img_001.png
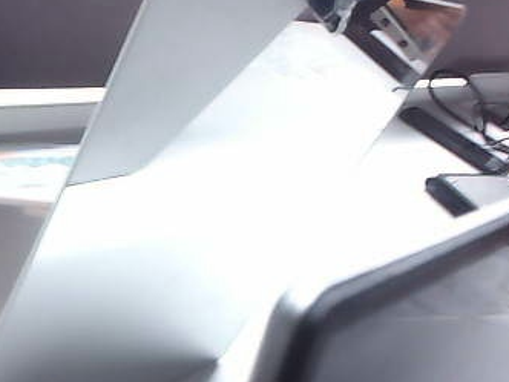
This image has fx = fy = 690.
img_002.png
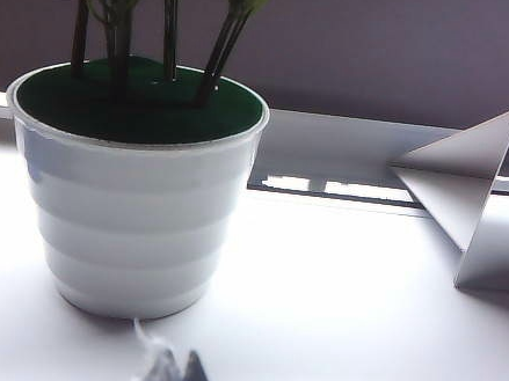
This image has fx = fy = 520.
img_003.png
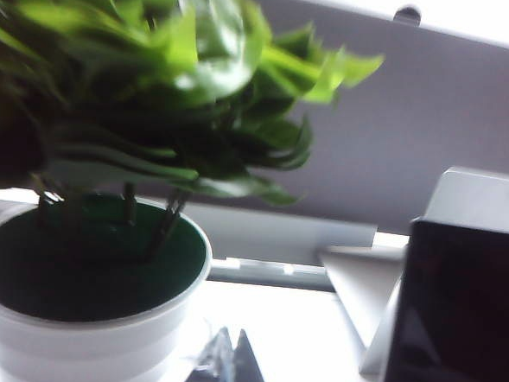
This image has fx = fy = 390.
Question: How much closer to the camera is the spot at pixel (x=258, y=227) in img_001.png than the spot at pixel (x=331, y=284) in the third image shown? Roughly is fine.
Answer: 22 cm

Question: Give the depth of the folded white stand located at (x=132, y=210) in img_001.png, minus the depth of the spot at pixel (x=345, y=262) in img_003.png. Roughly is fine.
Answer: -35 cm

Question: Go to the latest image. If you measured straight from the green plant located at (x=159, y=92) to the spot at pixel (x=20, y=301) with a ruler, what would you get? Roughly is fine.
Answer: ~15 cm

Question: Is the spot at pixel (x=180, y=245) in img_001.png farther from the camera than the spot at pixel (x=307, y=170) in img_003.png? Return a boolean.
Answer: false

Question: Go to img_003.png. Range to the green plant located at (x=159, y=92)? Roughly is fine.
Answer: ~18 cm

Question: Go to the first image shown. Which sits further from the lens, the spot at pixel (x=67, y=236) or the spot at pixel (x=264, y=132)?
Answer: the spot at pixel (x=264, y=132)

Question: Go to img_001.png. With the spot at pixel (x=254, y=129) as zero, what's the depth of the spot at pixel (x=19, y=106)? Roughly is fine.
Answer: ~31 cm

